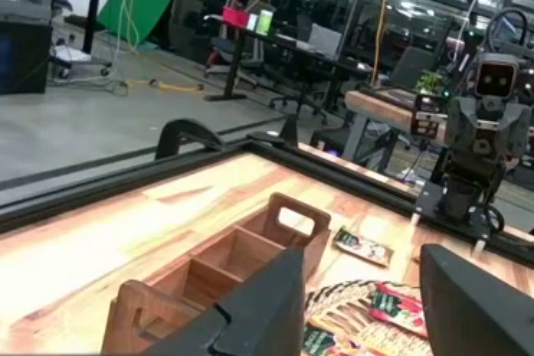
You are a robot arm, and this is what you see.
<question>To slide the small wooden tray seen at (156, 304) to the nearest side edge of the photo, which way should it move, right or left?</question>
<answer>left</answer>
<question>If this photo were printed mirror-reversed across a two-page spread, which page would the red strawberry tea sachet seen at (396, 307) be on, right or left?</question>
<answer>left</answer>
